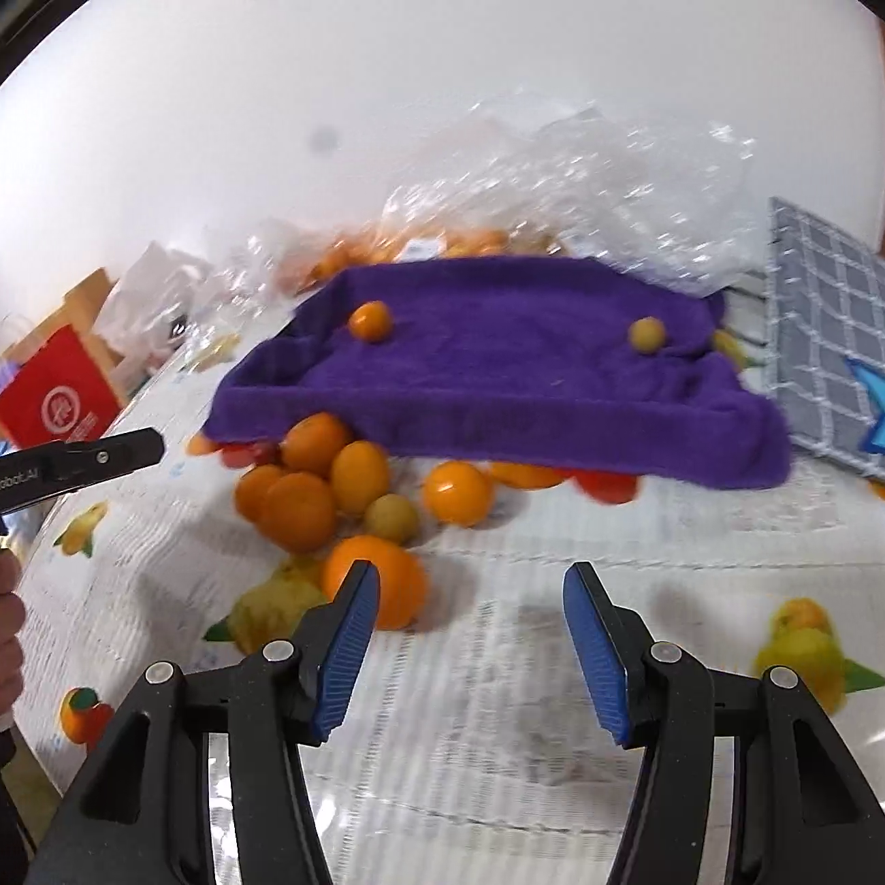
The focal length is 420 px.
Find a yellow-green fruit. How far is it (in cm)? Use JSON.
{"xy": [389, 517], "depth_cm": 19.5}
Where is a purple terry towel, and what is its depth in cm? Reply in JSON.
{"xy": [503, 357], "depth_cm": 29.5}
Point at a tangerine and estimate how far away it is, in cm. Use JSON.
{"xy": [299, 505], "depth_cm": 19.5}
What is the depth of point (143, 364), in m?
0.613
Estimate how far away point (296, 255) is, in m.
0.425
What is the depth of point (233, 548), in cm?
21.5
